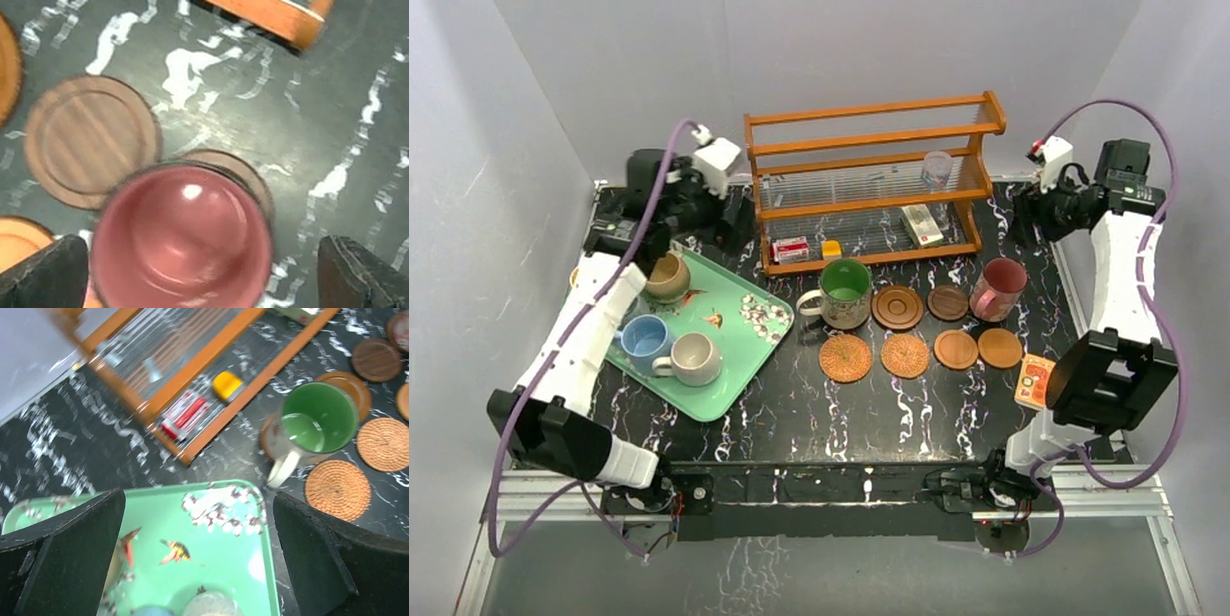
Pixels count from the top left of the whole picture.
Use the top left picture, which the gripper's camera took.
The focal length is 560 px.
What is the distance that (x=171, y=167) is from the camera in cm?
26.5

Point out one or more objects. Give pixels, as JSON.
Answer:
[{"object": "dark coaster", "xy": [234, 170]}]

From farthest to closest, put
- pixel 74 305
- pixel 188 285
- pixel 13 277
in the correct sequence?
pixel 188 285, pixel 74 305, pixel 13 277

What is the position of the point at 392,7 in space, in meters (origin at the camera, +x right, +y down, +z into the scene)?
(0.129, -0.100, 0.384)

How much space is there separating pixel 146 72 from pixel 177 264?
131 millimetres

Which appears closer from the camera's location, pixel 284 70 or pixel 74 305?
pixel 74 305

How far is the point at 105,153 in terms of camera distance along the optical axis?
378 mm

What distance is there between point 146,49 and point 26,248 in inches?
6.13

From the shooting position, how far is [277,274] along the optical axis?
38.1 centimetres

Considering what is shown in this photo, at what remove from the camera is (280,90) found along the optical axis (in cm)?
38.3

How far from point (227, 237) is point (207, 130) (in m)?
0.073

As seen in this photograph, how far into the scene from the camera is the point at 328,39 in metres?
0.384

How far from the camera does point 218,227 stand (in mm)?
374

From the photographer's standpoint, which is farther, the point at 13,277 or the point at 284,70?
the point at 284,70

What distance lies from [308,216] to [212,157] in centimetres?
7.7

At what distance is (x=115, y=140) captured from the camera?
14.87 inches

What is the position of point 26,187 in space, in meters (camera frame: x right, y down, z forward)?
(-0.120, 0.023, 0.384)

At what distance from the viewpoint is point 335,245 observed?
13.0 centimetres
